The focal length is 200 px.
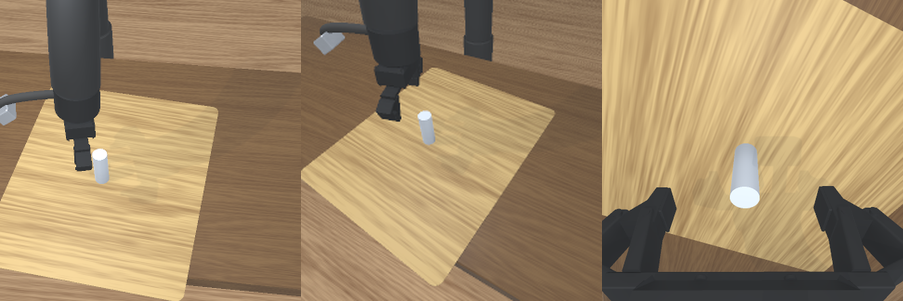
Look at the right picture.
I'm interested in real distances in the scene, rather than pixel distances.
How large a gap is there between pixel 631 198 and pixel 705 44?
0.229m

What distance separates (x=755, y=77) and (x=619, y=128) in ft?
0.524

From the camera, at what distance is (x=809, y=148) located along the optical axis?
233 mm

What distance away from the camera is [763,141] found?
0.227 m

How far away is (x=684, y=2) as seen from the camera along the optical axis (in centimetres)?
15.2

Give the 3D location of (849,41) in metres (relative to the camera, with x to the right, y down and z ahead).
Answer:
(0.084, -0.095, 0.172)

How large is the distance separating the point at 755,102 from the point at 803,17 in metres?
0.083

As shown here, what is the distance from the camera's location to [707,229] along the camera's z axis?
0.312m

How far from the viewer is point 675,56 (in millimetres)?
175

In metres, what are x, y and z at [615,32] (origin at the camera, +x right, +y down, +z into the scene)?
(-0.120, -0.104, 0.162)

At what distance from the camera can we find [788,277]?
7.9 cm

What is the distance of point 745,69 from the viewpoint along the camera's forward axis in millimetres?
183

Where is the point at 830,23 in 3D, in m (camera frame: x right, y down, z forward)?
(0.065, -0.106, 0.164)

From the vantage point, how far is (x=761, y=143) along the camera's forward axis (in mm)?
228

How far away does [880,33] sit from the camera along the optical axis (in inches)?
6.68
